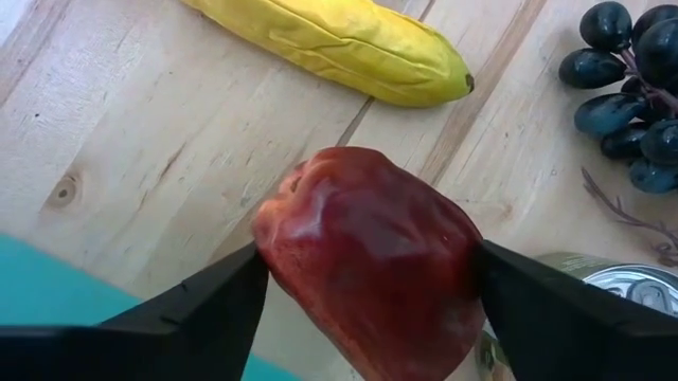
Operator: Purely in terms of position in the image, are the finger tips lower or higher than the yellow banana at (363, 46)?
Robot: Lower.
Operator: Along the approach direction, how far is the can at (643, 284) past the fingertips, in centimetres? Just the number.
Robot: 1.2
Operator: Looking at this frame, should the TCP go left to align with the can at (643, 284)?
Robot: No.
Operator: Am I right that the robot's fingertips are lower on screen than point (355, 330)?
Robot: No.
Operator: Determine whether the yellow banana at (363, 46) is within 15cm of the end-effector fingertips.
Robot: Yes.
